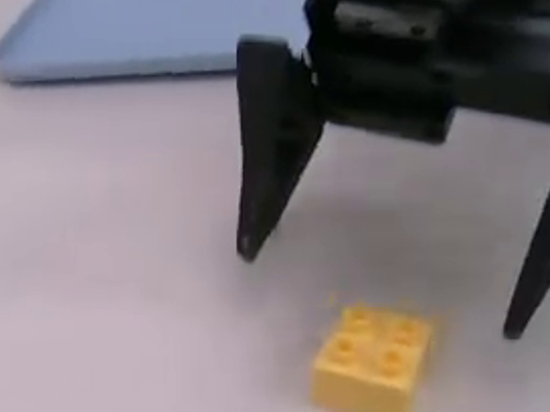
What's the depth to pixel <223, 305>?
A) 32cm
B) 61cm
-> A
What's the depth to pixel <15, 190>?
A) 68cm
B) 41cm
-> B
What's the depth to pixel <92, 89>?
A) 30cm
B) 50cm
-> B
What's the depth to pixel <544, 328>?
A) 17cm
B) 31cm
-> B
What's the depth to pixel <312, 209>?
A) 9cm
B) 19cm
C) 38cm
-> C
